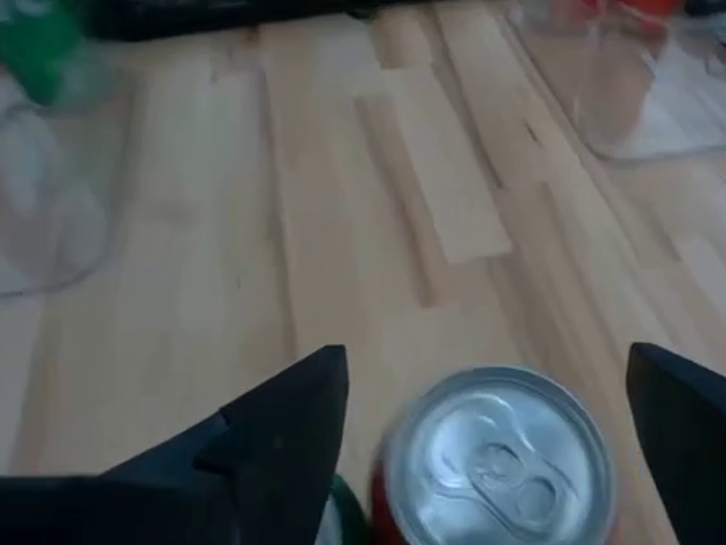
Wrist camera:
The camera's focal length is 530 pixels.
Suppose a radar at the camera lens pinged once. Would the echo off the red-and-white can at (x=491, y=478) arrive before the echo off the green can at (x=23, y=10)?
yes

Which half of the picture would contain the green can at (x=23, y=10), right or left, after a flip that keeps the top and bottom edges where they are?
right

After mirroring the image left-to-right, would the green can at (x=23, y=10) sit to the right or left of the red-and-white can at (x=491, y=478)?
right

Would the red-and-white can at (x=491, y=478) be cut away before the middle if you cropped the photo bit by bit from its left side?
no

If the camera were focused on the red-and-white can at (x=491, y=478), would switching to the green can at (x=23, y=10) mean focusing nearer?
no

